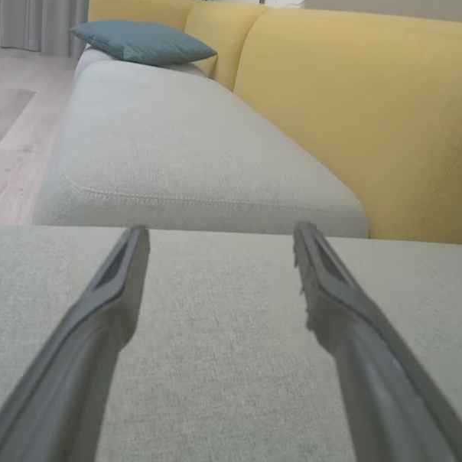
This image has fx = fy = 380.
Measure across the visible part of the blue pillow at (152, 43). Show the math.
Actual size ≈ 65.3 cm
Edge pixels: (70, 30), (215, 54)
Apparent size = √((215 − 70)² + (54 − 30)²) = 147 px
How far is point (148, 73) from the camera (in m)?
1.26
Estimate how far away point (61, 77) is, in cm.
254.3
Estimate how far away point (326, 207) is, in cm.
64.1
